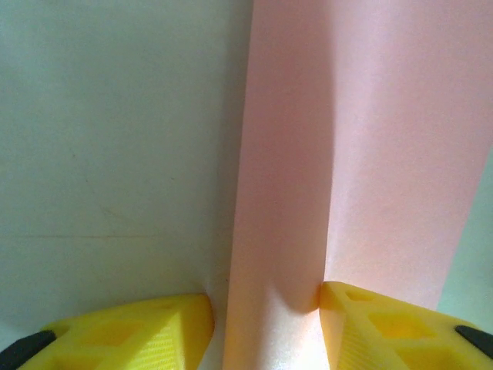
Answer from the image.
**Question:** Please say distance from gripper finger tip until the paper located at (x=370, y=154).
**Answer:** 0.055 m

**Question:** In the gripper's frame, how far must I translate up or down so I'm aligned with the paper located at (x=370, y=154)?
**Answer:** up by 0.044 m

